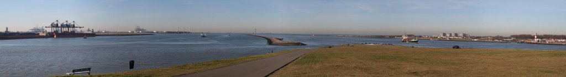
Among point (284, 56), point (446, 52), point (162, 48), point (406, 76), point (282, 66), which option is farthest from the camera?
point (162, 48)

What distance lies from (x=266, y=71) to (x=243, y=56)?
89.0 ft

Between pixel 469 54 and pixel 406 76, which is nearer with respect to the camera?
pixel 406 76

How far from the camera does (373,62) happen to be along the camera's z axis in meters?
25.0

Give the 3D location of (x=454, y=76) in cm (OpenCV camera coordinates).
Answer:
(769, 170, 1716)

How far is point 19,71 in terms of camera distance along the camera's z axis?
86.2 feet

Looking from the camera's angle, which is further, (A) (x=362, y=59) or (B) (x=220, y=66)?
(A) (x=362, y=59)

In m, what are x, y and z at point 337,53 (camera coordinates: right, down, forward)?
(5.33, 1.47, 37.12)

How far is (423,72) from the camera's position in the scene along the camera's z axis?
18.6 meters

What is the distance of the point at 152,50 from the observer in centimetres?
6103

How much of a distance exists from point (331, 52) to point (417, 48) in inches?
825

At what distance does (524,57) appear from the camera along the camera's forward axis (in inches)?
1159

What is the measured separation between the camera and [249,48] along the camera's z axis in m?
72.8

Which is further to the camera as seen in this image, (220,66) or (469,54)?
(469,54)

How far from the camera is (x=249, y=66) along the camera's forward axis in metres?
21.9

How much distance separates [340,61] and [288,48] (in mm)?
50750

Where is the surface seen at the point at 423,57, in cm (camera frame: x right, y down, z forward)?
(1139, 154, 3102)

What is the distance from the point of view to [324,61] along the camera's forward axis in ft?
83.9

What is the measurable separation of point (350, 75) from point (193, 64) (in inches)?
535

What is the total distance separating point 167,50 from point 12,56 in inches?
831

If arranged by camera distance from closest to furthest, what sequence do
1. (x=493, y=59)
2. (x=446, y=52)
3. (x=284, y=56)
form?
1. (x=493, y=59)
2. (x=284, y=56)
3. (x=446, y=52)

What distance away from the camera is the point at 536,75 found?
17.0m

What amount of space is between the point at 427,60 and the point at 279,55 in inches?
547
